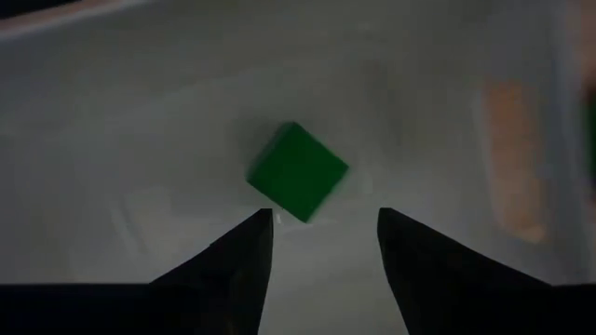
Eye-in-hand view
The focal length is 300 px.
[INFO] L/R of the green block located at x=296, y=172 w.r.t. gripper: left
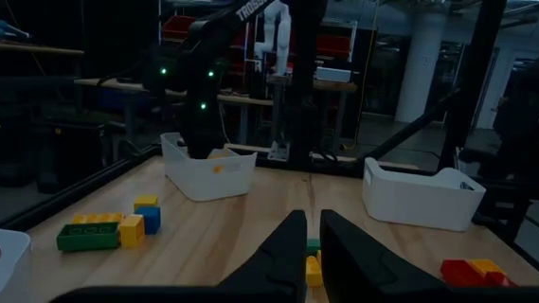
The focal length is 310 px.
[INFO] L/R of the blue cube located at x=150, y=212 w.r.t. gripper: left
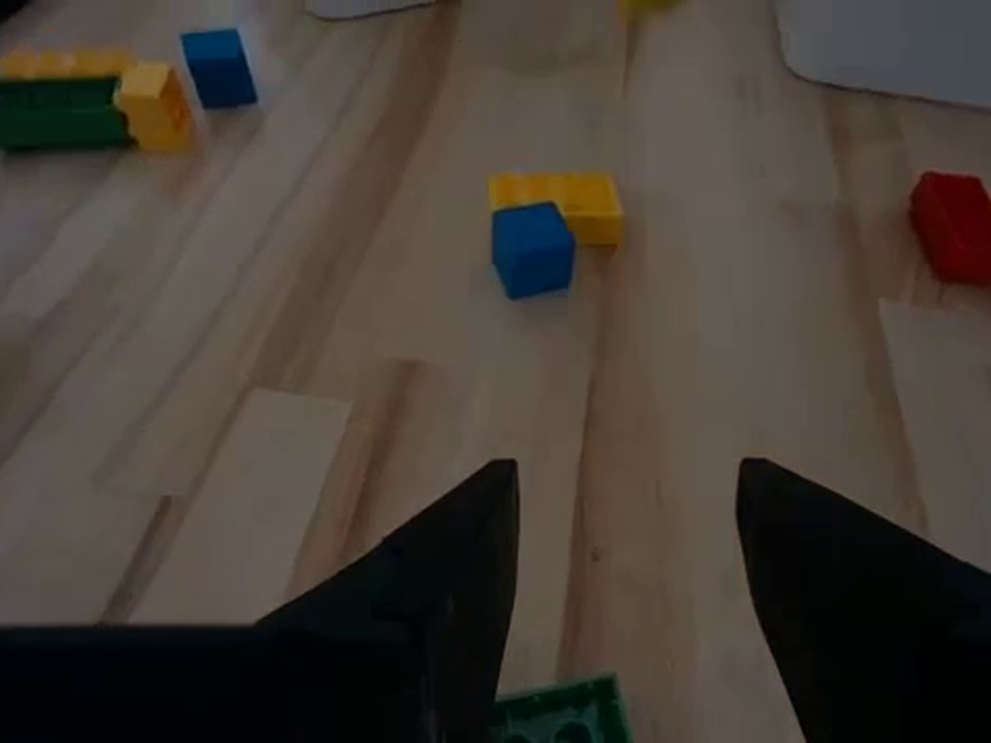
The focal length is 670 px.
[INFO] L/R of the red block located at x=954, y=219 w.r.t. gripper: right
